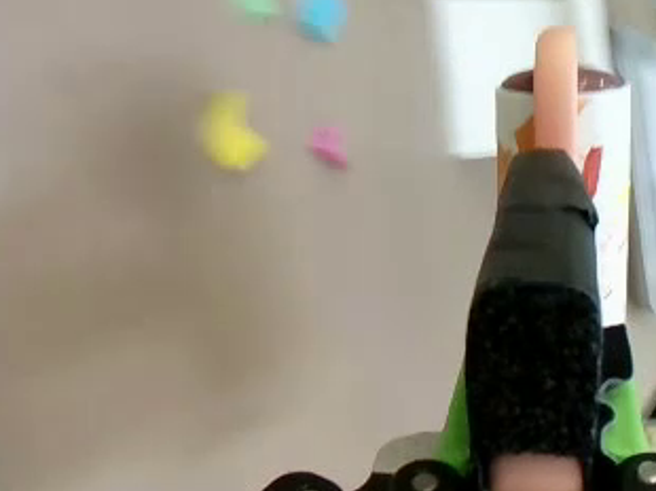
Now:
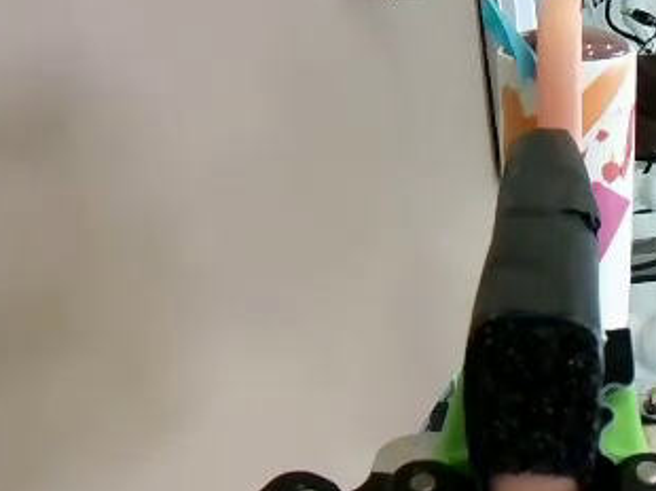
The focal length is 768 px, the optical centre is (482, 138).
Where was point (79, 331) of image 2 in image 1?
out of view
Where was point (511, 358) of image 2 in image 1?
on the gripper
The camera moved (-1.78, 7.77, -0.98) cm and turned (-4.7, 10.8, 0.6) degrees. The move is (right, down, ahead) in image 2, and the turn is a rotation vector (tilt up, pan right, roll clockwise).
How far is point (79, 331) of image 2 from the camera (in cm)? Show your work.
In image 1: out of view, so can't triangulate
Depth by eye ≈ 23.0 cm
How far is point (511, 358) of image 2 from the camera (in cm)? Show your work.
In image 1: it moves with the camera, so can't triangulate
Depth by eye ≈ 9.6 cm
